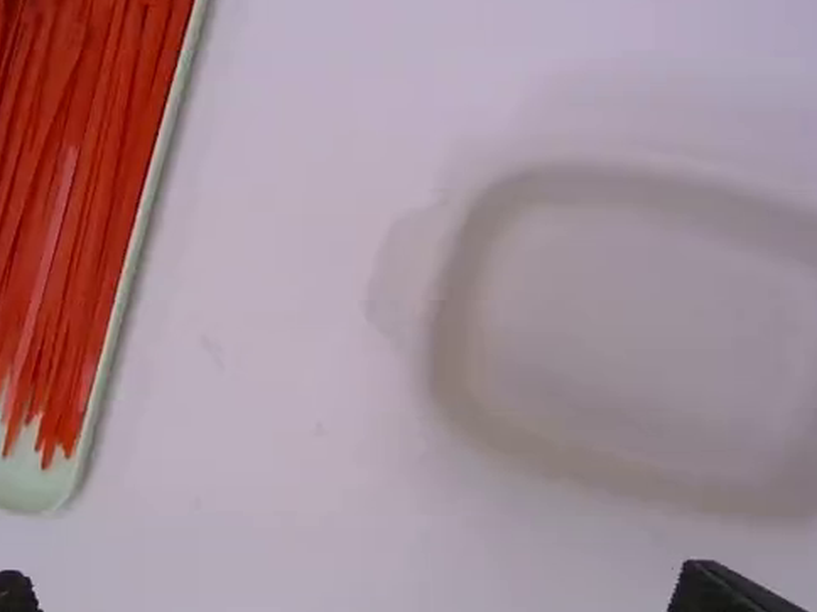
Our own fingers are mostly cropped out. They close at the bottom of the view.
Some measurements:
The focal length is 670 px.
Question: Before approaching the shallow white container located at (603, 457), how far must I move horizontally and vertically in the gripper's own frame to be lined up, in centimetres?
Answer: Move the gripper 11.5 centimetres to the right and 10.1 centimetres down.

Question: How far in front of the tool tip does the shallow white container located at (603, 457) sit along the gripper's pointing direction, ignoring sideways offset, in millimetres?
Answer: Approx. 187 millimetres.

